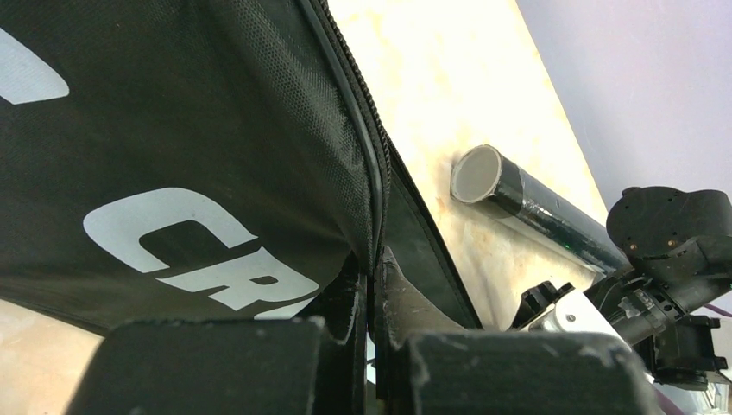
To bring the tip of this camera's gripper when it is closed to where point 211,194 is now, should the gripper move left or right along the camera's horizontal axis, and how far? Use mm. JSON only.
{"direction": "left", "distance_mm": 63}

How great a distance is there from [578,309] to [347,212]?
25.4 cm

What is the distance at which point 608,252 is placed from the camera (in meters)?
0.536

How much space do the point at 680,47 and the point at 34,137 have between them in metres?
0.804

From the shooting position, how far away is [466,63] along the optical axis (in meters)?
0.505

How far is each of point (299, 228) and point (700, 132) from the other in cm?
76.6

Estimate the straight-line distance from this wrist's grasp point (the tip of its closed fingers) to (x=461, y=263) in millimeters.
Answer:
286

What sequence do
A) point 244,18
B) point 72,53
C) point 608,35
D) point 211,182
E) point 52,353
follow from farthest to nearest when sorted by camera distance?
point 608,35, point 52,353, point 211,182, point 72,53, point 244,18

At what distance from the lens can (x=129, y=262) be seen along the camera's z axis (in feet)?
0.571

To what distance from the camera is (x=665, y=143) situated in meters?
0.662

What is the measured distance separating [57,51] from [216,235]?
83mm

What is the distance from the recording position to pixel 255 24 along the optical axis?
84 mm

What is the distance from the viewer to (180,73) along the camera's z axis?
0.360ft

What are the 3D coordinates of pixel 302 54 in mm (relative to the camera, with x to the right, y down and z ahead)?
(-17, -36, 89)

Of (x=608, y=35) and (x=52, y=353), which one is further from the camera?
(x=608, y=35)

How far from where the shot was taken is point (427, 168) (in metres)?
0.411

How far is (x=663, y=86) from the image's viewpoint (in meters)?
0.628

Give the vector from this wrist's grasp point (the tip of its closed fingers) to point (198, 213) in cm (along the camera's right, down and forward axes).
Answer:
(-7.1, -1.7, 0.3)

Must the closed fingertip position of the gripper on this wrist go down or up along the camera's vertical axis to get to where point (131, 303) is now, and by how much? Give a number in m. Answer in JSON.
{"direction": "down", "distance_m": 0.032}

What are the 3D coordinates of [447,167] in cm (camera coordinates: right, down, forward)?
(8.8, -4.7, 43.3)

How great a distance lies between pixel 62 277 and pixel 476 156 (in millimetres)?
363

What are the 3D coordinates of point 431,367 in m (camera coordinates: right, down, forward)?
(0.005, 0.014, 0.033)

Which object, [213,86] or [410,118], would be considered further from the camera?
[410,118]

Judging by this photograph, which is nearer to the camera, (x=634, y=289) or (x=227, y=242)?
(x=227, y=242)

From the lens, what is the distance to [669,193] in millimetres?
265

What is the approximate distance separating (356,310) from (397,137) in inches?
12.66

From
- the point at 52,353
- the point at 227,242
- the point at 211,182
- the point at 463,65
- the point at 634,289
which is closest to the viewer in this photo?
the point at 211,182
